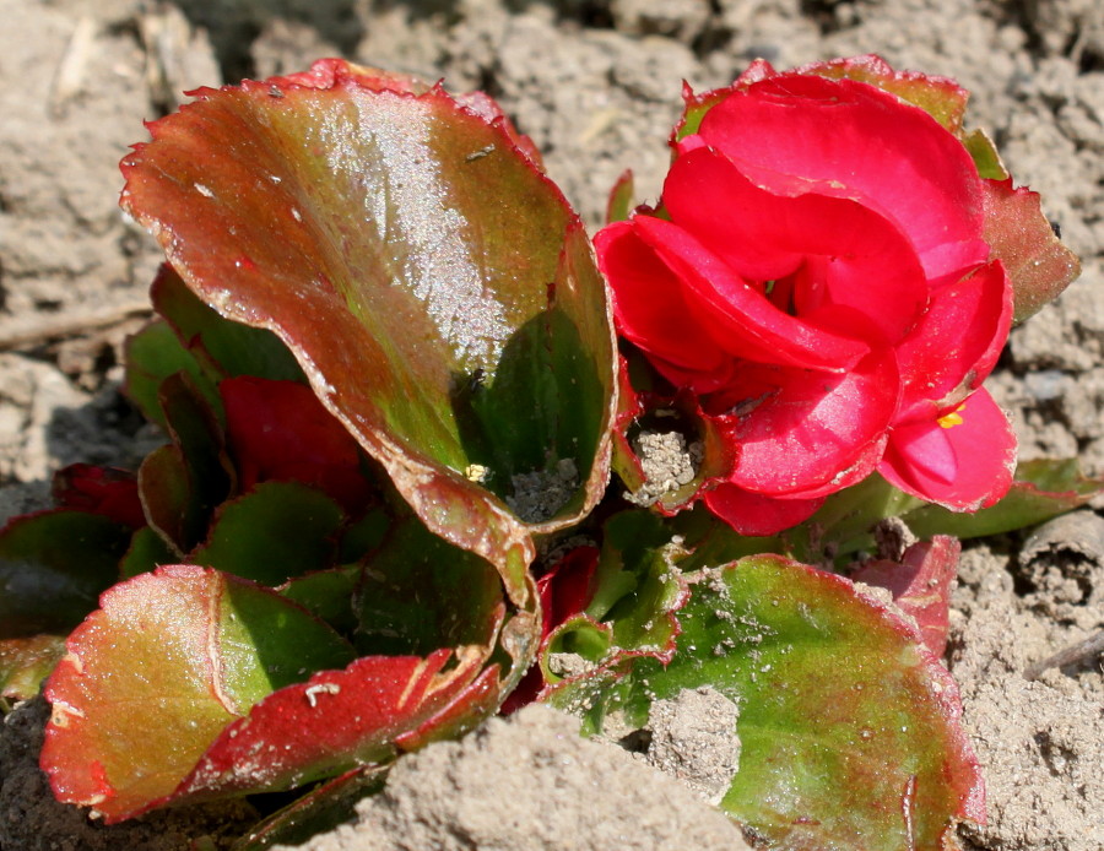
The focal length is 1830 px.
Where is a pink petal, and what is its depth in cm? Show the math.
Location: (856, 160)
Edge pixels: (726, 98), (981, 216)
Size in the image = √((981 − 726)² + (216 − 98)²) = 281 px
True size ≈ 3.0 cm
Depth = focal length × true size / size in the image = 1830 × 3.0 / 281 = 19.5 cm
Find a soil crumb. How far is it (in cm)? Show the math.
Location: (696, 741)
Edge pixels: (680, 693), (718, 802)
Size in the image = √((718 − 680)² + (802 − 693)²) = 115 px
True size ≈ 1.3 cm
Depth = focal length × true size / size in the image = 1830 × 1.3 / 115 = 20.7 cm
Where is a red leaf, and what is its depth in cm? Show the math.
Location: (399, 281)
Edge pixels: (211, 90), (601, 491)
Size in the image = √((601 − 211)² + (491 − 90)²) = 559 px
True size ≈ 6.4 cm
Depth = focal length × true size / size in the image = 1830 × 6.4 / 559 = 21.0 cm
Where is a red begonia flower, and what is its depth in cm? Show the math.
Location: (823, 298)
Edge pixels: (739, 81), (912, 493)
Size in the image = √((912 − 739)² + (493 − 81)²) = 447 px
True size ≈ 4.9 cm
Depth = focal length × true size / size in the image = 1830 × 4.9 / 447 = 20.1 cm
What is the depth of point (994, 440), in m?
0.215
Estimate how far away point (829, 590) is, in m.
0.208
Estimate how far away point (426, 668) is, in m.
0.181
